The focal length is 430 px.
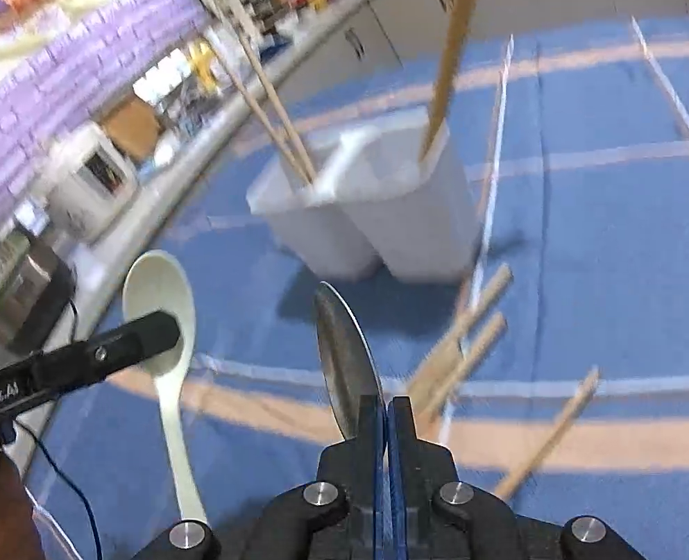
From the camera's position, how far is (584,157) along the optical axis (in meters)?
0.295

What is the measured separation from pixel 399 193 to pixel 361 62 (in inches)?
71.27

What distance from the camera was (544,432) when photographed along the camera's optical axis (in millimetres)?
188

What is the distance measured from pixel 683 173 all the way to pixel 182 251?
577 mm

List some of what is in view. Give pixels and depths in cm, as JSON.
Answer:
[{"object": "metal spoon", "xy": [346, 359], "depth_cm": 12.4}]

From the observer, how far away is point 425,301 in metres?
0.286

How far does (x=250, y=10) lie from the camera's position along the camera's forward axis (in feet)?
5.805

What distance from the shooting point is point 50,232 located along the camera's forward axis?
1213mm

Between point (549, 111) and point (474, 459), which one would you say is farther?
point (549, 111)

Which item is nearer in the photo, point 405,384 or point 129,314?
point 129,314

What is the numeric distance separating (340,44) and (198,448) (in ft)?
5.767

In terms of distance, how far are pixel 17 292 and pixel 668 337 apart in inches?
42.41

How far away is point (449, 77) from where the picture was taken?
23.1 centimetres

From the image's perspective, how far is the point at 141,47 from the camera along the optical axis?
144.0 cm

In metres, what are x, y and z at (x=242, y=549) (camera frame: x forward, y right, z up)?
(0.066, -0.020, -0.049)

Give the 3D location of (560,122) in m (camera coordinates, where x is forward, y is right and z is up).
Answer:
(0.337, 0.196, 0.148)

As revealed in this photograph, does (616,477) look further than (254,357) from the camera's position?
No

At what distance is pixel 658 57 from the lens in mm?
328
